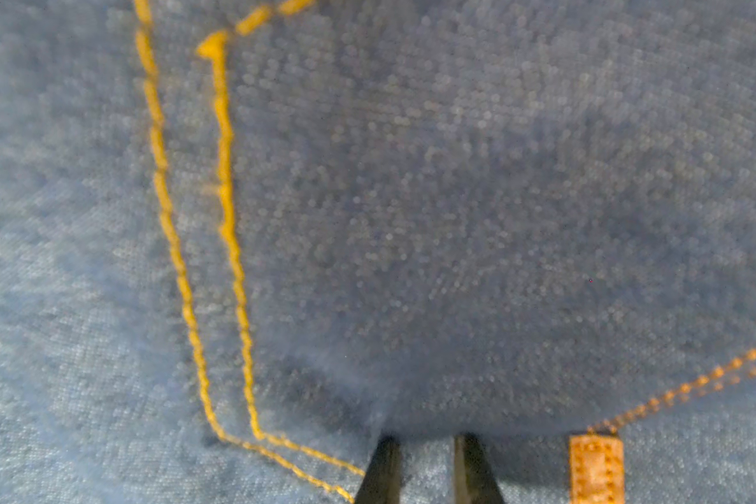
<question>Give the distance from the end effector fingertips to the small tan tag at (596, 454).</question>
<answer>36 millimetres</answer>
